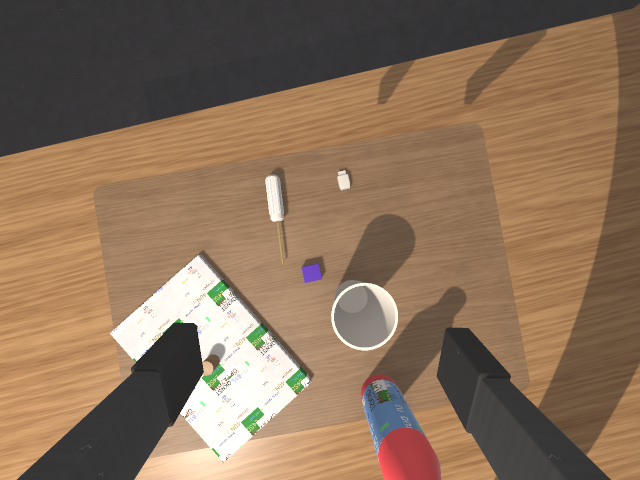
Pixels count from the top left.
What's the distance to the plug seen at column 343, row 180 from the camera position (meters)? Digits only.
Answer:
0.362
distance camera the cup seen at column 363, row 315
[meters] Digits only.
Answer:
0.346
What's the camera's distance to the point at column 359, row 123 (meters)? Digits only.
Answer:
0.375
Could you tell me how far apart the screwdriver seen at column 275, row 204 and the book seen at column 239, row 346 really are (meters)? Digits only.
Answer:
0.211
